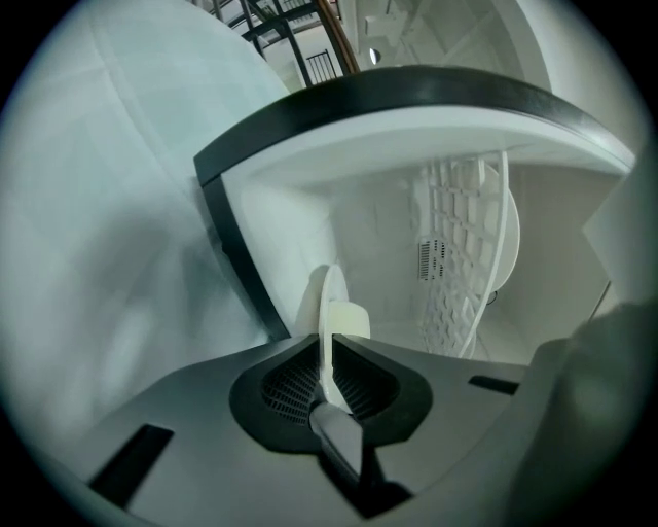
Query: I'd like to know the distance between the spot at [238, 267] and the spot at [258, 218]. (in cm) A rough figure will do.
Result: My estimate is 4 centimetres.
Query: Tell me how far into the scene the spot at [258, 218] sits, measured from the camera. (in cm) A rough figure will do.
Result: The camera is 9 centimetres from the spot at [258, 218].
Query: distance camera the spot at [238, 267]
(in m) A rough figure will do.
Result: 0.10 metres from the camera.
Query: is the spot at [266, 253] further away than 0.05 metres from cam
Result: yes
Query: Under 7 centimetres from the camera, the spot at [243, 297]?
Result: no
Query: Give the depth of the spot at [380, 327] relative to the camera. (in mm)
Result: Maybe 351 millimetres.
